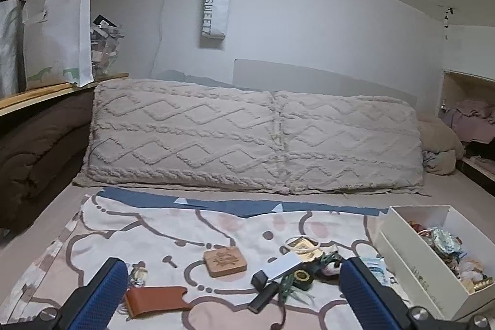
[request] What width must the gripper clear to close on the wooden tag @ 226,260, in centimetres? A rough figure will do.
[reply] 7cm
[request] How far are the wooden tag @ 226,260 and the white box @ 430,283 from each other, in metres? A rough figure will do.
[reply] 0.41m
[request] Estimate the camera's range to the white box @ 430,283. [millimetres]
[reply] 346mm
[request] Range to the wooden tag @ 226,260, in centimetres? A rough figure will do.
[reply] 48cm
